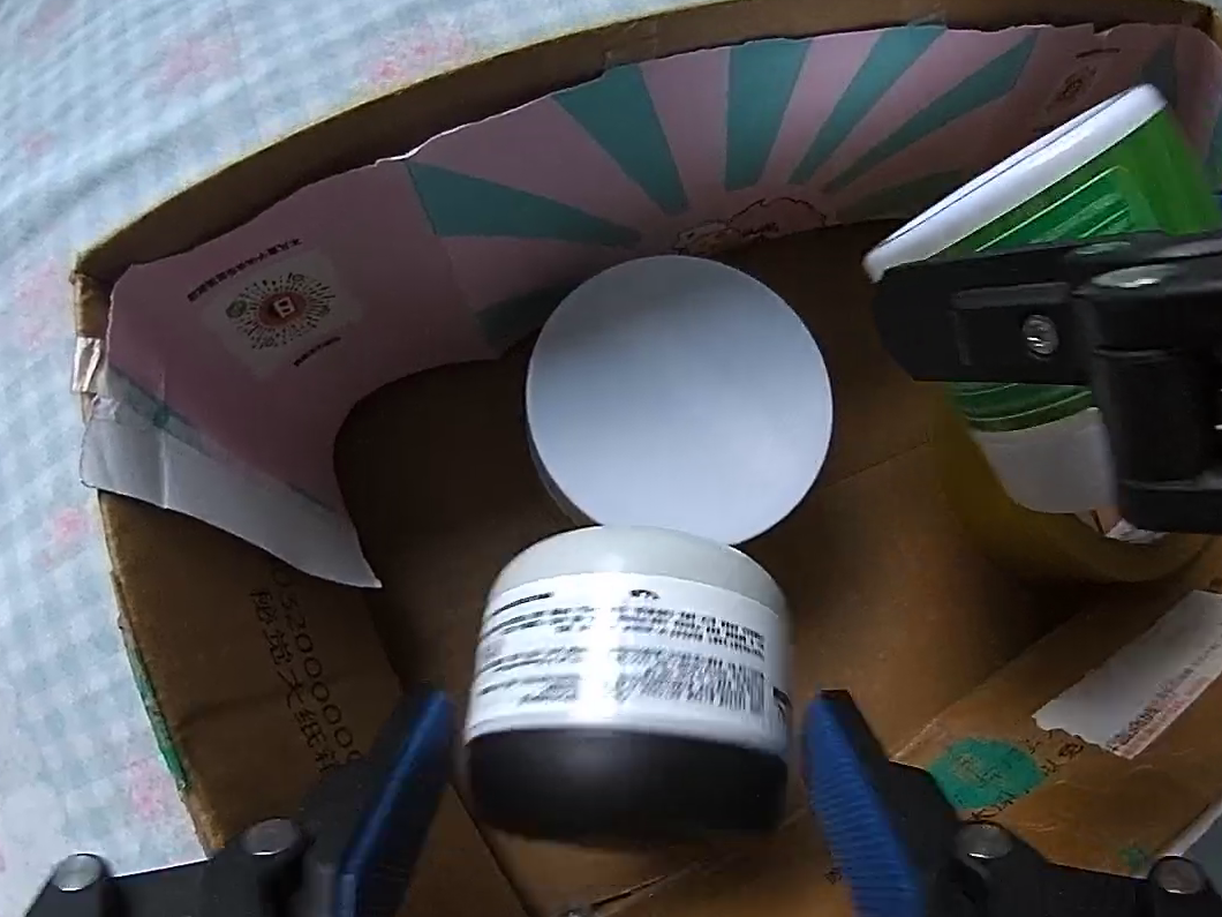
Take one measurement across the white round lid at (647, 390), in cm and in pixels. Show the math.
Physical size ~ 6.8 cm
Opposite edges: (528, 371), (834, 421)
Apparent size = sqrt((834 - 528)**2 + (421 - 371)**2) = 310 px
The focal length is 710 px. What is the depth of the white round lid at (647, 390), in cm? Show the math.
Depth = focal length * physical size / apparent size = 710 * 6.8 / 310 = 15.6 cm
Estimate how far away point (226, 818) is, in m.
0.09
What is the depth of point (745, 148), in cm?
14.7
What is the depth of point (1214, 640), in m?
0.12
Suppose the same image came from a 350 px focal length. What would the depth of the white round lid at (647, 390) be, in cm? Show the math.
Depth = focal length * physical size / apparent size = 350 * 6.8 / 310 = 7.7 cm
